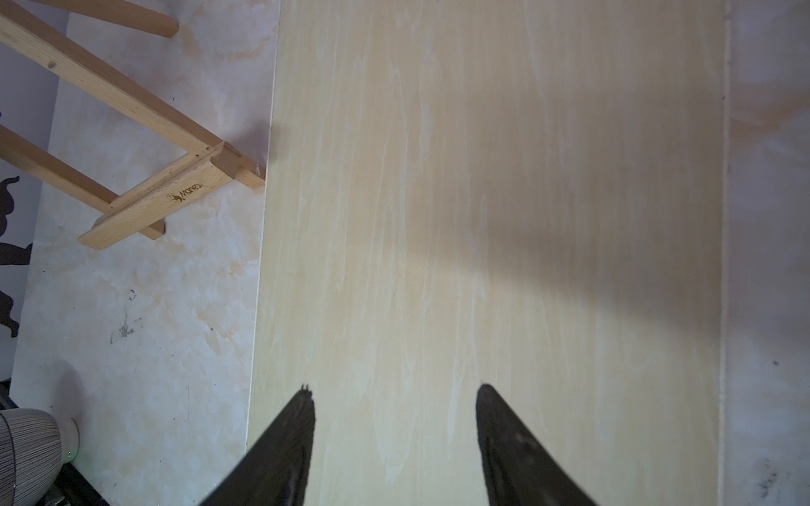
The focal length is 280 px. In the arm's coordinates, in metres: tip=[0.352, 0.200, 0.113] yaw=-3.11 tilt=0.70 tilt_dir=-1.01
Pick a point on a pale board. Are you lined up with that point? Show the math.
Pale board: at (493, 218)
Where the gripper would land if lowered straight down: (454, 346)
Gap right in the image ≈ 0.026 m
Gap up in the image ≈ 0.076 m
Image right, in the arm's axes = (cos(yaw), sin(yaw)) = (cos(-3.11), sin(-3.11)) = (-1.000, -0.032)
Image up, in the arm's axes = (-sin(yaw), cos(yaw)) = (0.032, -1.000)
Move = gap right × image right + gap up × image up = 0.026 × (-1.000, -0.032) + 0.076 × (0.032, -1.000) = (-0.024, -0.077) m
New position = tip + move = (0.352, 0.200) + (-0.024, -0.077) = (0.328, 0.123) m
Distance to move = √((-0.024)² + (-0.077)²) = 0.081 m
Lined up (within 0.02 m)? 0.081 ≥ 0.02, so no
